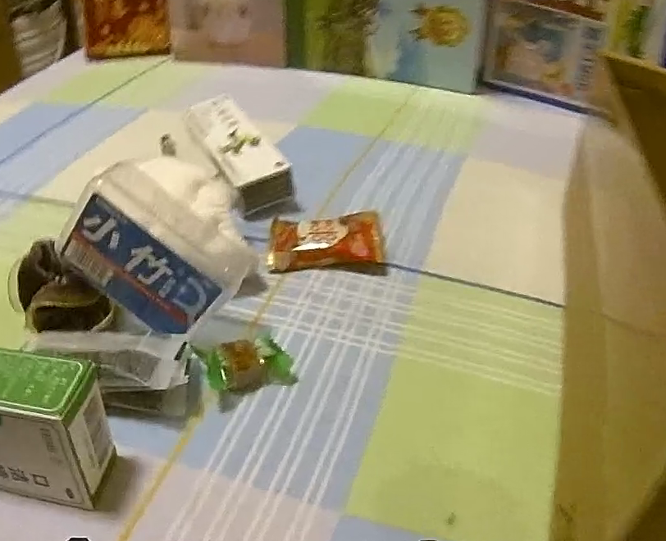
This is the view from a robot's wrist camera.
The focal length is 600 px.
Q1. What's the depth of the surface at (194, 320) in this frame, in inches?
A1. 11.2 in

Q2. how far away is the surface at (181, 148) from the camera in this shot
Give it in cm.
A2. 43.7 cm

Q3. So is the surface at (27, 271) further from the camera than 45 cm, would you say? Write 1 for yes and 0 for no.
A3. 0

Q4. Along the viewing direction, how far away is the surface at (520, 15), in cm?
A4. 58.9 cm

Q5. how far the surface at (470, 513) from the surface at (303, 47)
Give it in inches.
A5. 20.9 in

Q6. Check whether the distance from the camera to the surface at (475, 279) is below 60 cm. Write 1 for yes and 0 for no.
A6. 1

